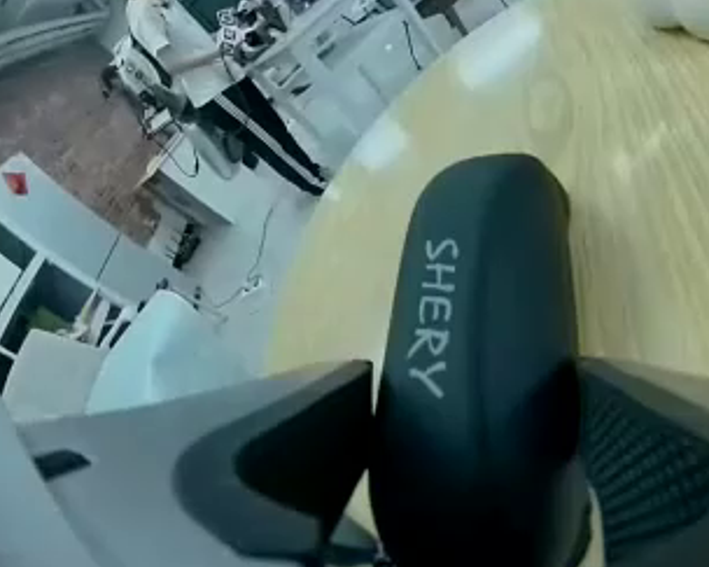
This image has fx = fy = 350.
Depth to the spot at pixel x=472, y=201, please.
From the viewpoint of this photo, the spot at pixel x=472, y=201 is 4.6 inches away.

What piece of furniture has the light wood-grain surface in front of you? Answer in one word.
Table

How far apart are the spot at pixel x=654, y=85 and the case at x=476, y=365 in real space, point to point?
The actual distance between the spot at pixel x=654, y=85 and the case at x=476, y=365 is close to 7.0 inches.

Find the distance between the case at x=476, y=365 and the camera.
The case at x=476, y=365 appears at a camera distance of 4.1 inches.

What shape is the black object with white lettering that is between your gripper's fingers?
It is long with rounded ends.

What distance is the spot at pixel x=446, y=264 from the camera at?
Looking through the camera, the spot at pixel x=446, y=264 is about 4.5 inches away.

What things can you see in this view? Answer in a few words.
Black case, gripper fingers, table, person, chairs, cables

